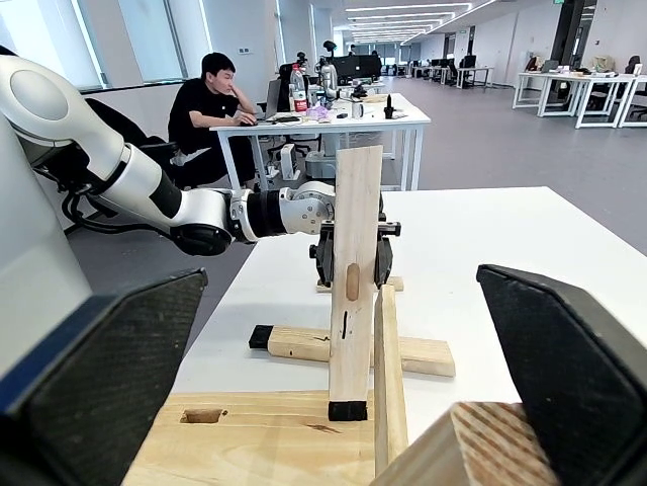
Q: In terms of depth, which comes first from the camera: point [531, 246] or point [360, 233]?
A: point [360, 233]
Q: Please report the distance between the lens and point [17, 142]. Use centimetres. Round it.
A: 25
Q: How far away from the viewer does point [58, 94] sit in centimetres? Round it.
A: 26
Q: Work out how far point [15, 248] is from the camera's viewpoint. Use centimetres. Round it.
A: 25
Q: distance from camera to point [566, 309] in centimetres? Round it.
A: 6
